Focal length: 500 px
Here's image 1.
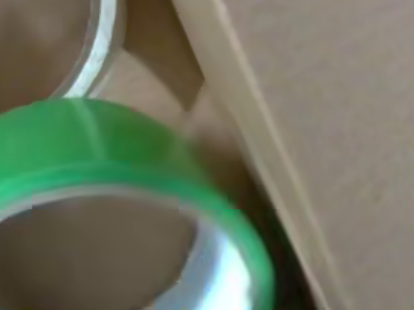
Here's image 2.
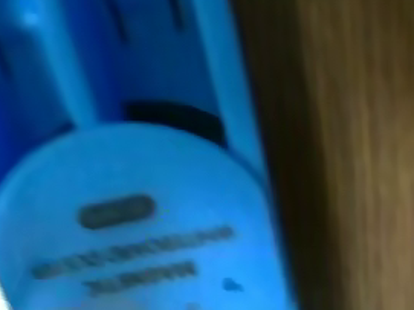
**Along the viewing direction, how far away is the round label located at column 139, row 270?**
It's about 8.4 cm away.

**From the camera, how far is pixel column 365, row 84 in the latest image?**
It's about 10.1 cm away.

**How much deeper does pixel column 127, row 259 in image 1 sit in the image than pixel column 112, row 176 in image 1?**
Pixel column 127, row 259 in image 1 sits 6.1 cm further back.

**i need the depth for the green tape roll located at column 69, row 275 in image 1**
Looks like 15.1 cm.

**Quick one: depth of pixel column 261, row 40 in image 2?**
Maybe 9.9 cm.

